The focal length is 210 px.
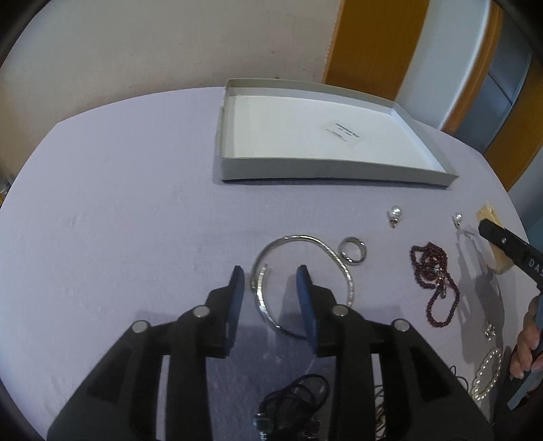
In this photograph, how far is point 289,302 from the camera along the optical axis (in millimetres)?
124

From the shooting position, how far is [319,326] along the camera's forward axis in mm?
70

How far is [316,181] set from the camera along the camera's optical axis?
0.182 meters

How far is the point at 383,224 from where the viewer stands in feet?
0.542

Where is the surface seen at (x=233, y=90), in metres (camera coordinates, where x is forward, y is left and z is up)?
(0.257, 0.055, 0.193)

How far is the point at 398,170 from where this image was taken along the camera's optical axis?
6.97 inches

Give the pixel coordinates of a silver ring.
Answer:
[353,250]

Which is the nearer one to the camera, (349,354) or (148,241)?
(349,354)

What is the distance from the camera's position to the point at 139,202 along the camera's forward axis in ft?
0.498

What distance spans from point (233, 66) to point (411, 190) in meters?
0.336

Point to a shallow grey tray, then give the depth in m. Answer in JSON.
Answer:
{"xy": [322, 171], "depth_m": 0.171}

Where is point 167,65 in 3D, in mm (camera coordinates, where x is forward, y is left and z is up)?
(256, 184, 277)

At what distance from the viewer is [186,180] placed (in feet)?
0.554

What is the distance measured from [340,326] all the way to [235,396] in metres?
0.079

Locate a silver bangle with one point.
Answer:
[343, 267]

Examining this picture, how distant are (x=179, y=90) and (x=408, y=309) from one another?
424 mm

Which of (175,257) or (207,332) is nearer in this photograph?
(207,332)

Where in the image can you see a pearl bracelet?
[487, 373]

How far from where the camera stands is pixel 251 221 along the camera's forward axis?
153mm

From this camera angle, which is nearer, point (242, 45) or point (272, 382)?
point (272, 382)

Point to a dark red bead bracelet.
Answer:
[431, 271]

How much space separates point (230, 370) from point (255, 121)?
0.242 meters

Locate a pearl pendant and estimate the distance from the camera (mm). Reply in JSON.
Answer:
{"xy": [394, 213], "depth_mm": 166}
